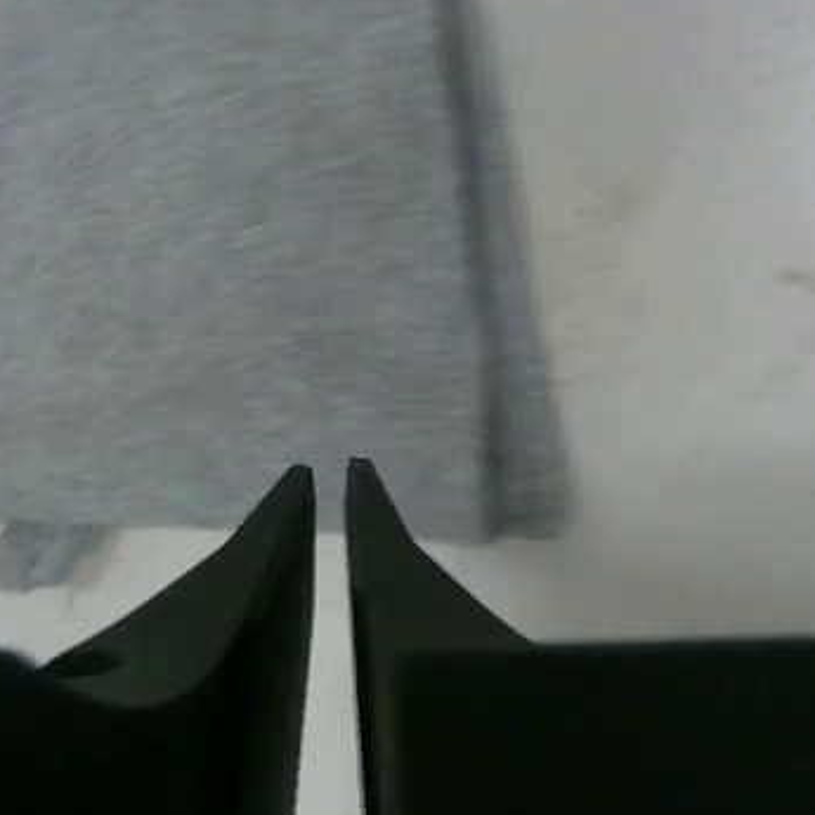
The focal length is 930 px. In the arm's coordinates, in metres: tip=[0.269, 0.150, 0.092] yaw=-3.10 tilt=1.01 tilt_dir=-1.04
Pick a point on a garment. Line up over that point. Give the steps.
Garment: pixel (121, 284)
Going straight down, the gripper lands at: (539, 439)
Error right in the picture: about -0.135 m
Error up in the picture: about 0.042 m
Picture right, in the arm's axes = (cos(yaw), sin(yaw)) = (cos(-3.10), sin(-3.10)) = (-0.999, -0.042)
Picture up, in the arm's axes = (-sin(yaw), cos(yaw)) = (0.042, -0.999)
Move = error right * picture right + error up * picture up = -0.135 * (-0.999, -0.042) + 0.042 * (0.042, -0.999) = (0.137, -0.036) m
Goal = tip + move = (0.269, 0.150) + (0.137, -0.036) = (0.406, 0.114) m
Length of the move = sqrt(0.137^2 + (-0.036)^2) = 0.142 m
Lined up before moving (within 0.02 m)? 0.142 >= 0.02, so no
